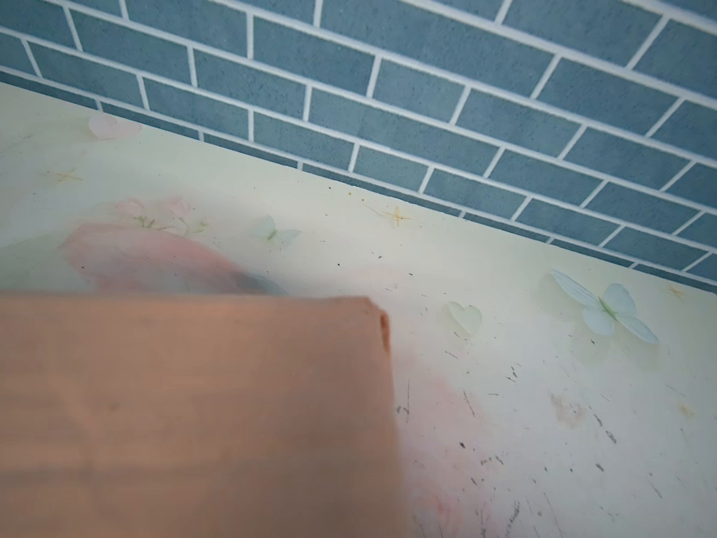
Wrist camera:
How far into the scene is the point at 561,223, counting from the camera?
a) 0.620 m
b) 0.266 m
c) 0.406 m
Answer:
c)
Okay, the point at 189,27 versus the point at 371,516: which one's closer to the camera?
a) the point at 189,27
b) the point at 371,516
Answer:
b)
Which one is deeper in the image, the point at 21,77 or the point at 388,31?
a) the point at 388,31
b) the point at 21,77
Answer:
b)
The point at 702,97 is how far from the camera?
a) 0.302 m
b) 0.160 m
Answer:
a)
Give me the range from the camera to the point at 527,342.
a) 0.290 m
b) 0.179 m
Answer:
a)
